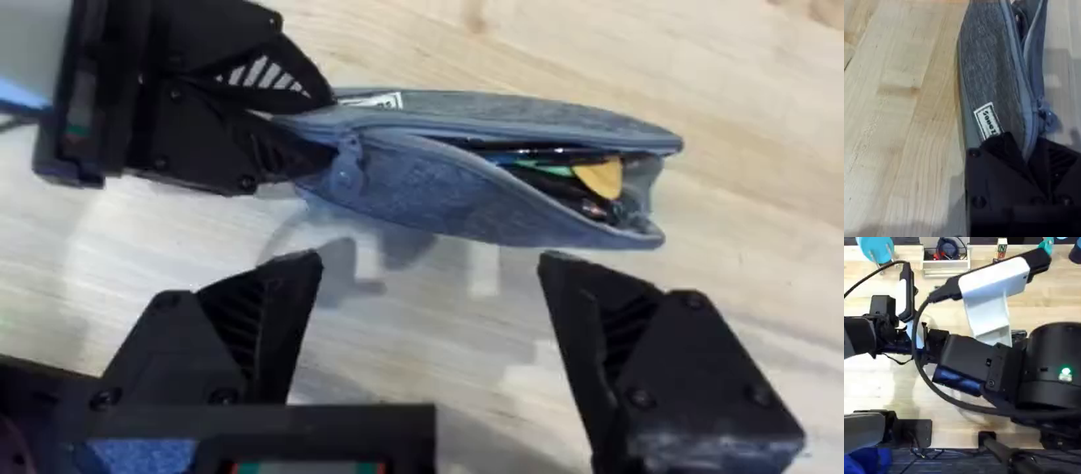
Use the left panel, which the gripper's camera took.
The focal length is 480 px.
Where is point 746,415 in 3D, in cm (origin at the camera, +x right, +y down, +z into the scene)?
(6.7, 3.9, 10.1)

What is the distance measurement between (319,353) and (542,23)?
27.0cm

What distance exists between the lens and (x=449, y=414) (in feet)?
1.089

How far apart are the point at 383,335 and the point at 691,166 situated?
0.249 meters

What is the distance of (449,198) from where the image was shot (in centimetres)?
26.3

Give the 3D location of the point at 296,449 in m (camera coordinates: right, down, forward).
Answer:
(-0.025, 0.043, 0.093)

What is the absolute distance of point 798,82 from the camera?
35.1 cm

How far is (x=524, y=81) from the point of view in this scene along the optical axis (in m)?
0.329

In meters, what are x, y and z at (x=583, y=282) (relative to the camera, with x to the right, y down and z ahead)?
(0.050, 0.017, 0.155)

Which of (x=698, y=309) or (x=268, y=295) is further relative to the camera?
(x=268, y=295)

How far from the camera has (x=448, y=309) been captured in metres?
0.330

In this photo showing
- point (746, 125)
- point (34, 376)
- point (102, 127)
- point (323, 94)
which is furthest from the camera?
point (746, 125)

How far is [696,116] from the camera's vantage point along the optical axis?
34.4 cm

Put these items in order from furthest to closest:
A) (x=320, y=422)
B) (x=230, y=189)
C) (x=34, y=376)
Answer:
1. (x=34, y=376)
2. (x=230, y=189)
3. (x=320, y=422)

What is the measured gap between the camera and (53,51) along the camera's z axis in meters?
0.168

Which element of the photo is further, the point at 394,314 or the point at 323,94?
the point at 394,314

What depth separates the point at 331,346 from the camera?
32.2 centimetres

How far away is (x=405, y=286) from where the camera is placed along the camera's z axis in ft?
1.069

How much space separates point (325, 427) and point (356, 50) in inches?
10.71

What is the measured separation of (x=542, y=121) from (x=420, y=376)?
0.618 ft

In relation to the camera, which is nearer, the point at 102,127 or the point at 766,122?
the point at 102,127

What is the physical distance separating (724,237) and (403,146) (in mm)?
259

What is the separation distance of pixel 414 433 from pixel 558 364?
266 millimetres
